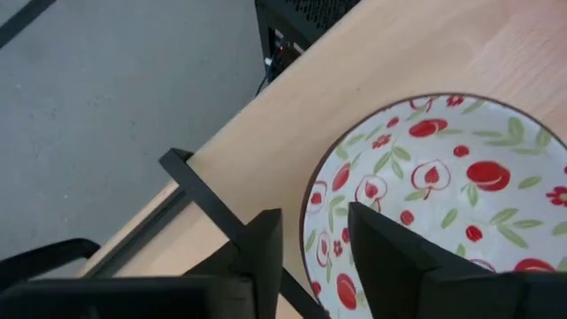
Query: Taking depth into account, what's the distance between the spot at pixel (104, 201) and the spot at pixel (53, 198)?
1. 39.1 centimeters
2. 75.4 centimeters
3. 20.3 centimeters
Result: 3
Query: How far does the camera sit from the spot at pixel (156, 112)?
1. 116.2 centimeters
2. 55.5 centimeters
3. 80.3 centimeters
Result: 1
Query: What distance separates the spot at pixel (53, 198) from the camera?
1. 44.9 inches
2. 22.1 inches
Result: 1
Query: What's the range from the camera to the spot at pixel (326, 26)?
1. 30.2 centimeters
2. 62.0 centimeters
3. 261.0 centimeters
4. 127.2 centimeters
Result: 2
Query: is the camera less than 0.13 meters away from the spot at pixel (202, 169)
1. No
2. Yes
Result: 1
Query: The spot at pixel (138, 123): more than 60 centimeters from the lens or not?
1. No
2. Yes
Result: 2
